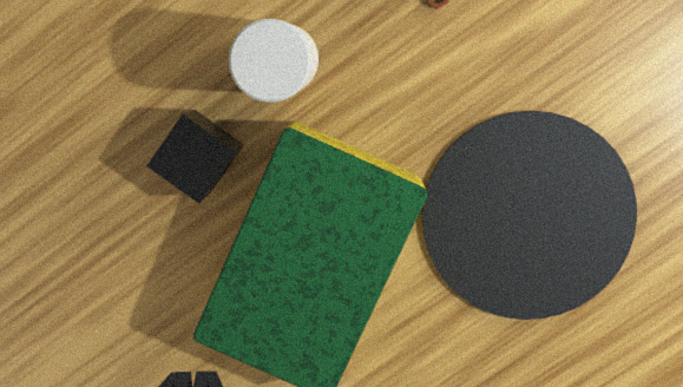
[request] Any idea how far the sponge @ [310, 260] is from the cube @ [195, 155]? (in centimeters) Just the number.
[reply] 7.1
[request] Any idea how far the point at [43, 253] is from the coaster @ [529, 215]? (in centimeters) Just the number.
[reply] 24.1
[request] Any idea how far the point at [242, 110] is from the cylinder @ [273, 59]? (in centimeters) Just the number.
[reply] 7.3
